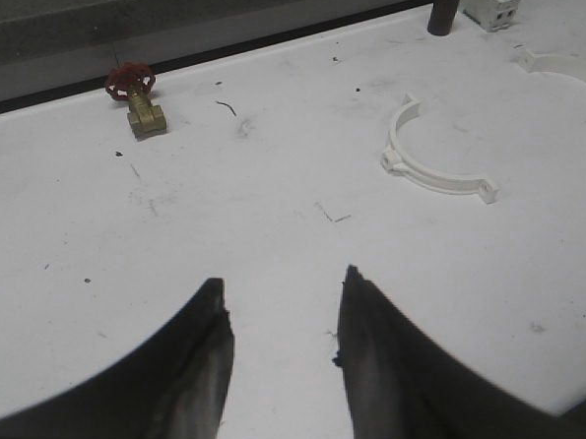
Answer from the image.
Input: Judging from the image, how far is point (461, 385) from point (496, 73), in inches? A rough figure will do. Return JSON.
Output: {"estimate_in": 23}
Input: In this picture, how far from the camera is point (368, 208), in inches? A rough figure will do. Return JSON.
Output: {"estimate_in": 17}
Input: Which of point (453, 67) and point (121, 71) is the camera farther from? Return JSON.
Output: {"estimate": "point (453, 67)"}
Input: Point (511, 306) is how far from point (121, 71), in inches? A rough figure will do. Return JSON.
Output: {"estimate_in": 16}
